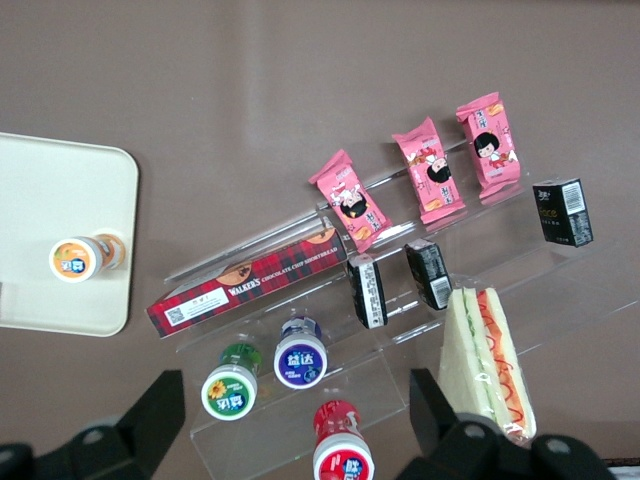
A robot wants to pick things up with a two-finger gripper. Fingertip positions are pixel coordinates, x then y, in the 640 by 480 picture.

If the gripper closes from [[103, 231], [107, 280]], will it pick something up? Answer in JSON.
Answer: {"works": true}

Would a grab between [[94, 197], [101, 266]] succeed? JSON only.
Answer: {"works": false, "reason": "finger_hits_object"}

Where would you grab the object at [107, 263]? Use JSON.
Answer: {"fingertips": [[78, 228], [96, 284]]}

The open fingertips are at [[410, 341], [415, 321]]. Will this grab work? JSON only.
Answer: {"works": false, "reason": "finger_hits_object"}

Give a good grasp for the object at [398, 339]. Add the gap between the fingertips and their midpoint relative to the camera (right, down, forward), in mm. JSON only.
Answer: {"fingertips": [[407, 323], [418, 340]], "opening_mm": 30, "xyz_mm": [128, 132, 555]}

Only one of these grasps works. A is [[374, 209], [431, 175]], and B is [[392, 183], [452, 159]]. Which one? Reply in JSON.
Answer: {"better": "B", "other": "finger_hits_object"}

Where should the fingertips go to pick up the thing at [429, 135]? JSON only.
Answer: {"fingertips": [[401, 198], [443, 144]]}

